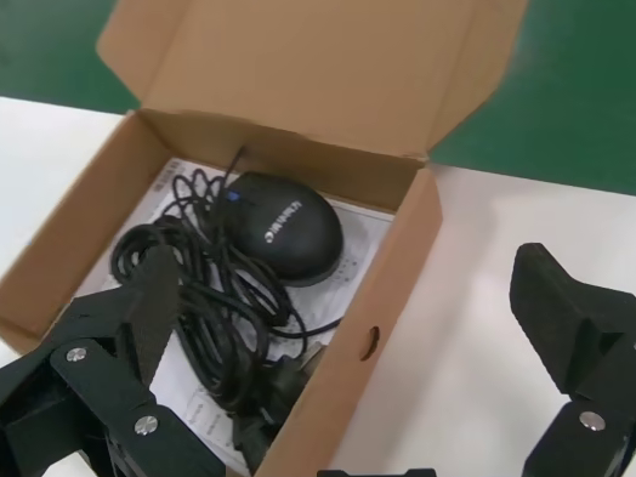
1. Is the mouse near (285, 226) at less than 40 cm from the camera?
Yes
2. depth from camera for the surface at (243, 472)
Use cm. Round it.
~26 cm
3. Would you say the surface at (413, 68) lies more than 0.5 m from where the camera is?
No
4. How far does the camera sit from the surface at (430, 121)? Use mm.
~264 mm
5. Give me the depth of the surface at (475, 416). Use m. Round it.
~0.24 m
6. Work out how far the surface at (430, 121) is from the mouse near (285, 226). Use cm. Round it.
~9 cm
